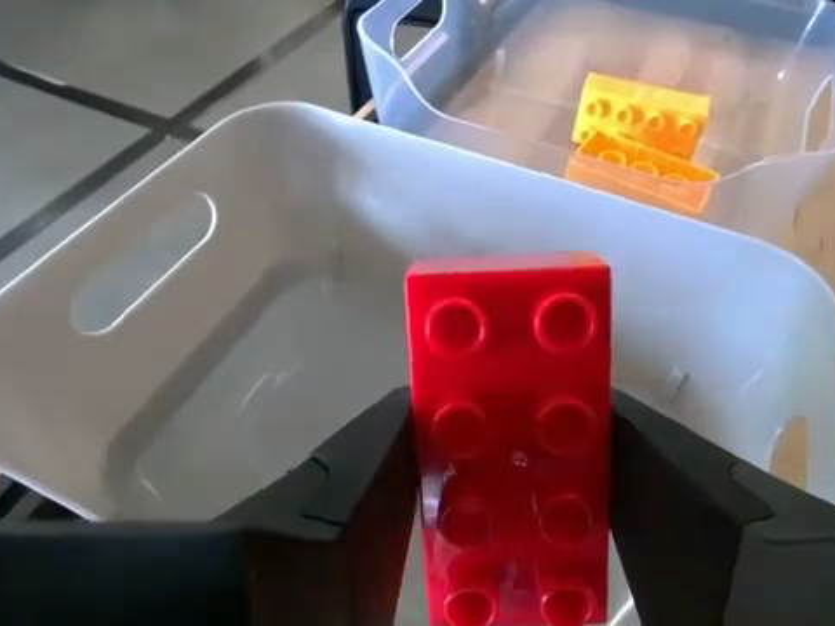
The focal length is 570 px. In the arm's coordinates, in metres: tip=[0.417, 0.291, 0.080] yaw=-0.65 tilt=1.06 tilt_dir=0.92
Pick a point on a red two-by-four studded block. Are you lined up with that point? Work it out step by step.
Red two-by-four studded block: pixel (510, 350)
Where the gripper would land, going straight down: (513, 416)
Gap right in the picture ≈ -0.002 m
Gap up in the picture ≈ -0.004 m
Picture right, in the arm's axes = (cos(yaw), sin(yaw)) = (cos(-0.65), sin(-0.65)) = (0.796, -0.605)
Picture up, in the arm's axes = (-sin(yaw), cos(yaw)) = (0.605, 0.796)
Move = gap right * picture right + gap up * picture up = -0.002 * (0.796, -0.605) + (-0.004) * (0.605, 0.796) = (-0.004, -0.002) m
Goal = tip + move = (0.417, 0.291) + (-0.004, -0.002) = (0.413, 0.289) m
Length of the move = sqrt((-0.004)^2 + (-0.002)^2) = 0.004 m
Lined up (within 0.02 m)? 0.004 < 0.02, so yes
